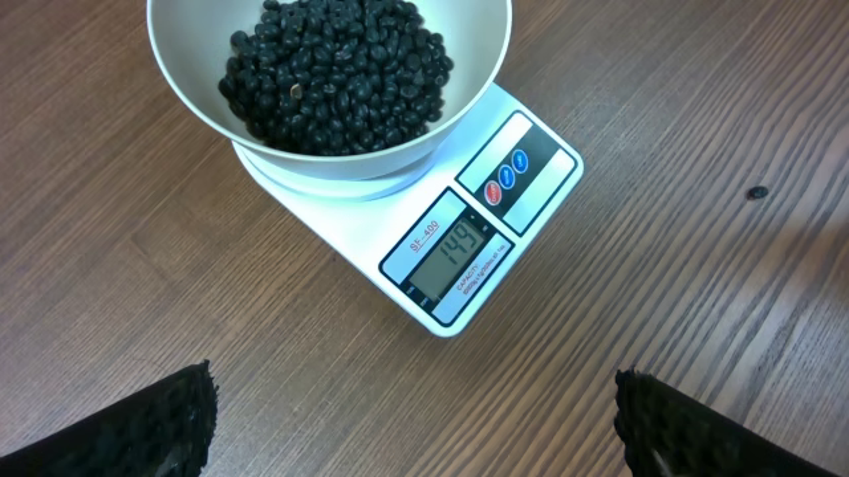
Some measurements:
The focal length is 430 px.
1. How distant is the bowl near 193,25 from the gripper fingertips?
22.0 centimetres
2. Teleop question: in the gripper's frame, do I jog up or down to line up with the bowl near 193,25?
up
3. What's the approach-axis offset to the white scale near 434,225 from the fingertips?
16.8 centimetres
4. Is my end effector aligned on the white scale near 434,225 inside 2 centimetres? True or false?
false
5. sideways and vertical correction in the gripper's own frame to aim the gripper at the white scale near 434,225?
right 0.6 centimetres, down 3.6 centimetres
